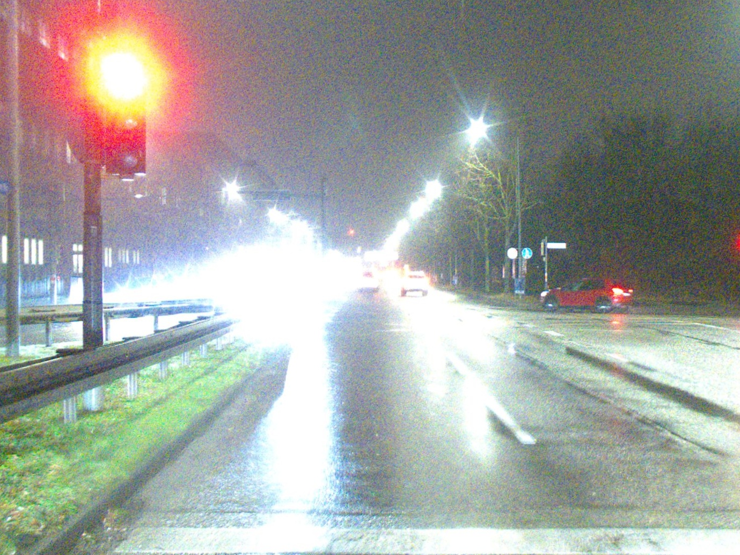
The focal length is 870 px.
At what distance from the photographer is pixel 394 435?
862cm

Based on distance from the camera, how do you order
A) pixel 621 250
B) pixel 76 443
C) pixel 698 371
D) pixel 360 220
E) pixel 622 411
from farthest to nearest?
pixel 621 250
pixel 360 220
pixel 698 371
pixel 622 411
pixel 76 443

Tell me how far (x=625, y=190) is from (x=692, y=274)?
18.8 m

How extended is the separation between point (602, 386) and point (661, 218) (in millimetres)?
54004

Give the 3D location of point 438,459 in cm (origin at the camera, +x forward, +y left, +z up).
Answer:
(745, -59, -150)

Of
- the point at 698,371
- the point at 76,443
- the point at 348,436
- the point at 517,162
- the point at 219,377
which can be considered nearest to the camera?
the point at 76,443

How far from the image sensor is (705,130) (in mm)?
53560

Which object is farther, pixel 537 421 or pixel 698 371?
pixel 698 371

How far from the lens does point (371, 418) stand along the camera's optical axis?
31.5 ft

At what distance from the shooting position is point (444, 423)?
9.29m

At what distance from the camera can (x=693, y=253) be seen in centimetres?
5480

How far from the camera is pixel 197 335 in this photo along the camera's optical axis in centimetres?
1115

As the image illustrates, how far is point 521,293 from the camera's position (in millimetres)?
52614

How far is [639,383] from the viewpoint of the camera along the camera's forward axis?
12.4m

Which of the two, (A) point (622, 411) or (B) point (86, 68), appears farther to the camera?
(A) point (622, 411)

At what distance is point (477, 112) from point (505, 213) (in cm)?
926

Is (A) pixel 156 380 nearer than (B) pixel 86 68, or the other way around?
(B) pixel 86 68

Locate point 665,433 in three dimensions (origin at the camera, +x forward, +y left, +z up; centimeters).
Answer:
(867, -298, -151)

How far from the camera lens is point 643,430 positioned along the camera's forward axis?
8.99 metres

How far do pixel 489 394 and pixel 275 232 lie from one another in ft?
104

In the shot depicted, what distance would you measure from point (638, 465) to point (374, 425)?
112 inches

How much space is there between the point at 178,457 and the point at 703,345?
14.3 m

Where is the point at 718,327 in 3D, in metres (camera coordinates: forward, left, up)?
(24.06, -9.79, -1.33)
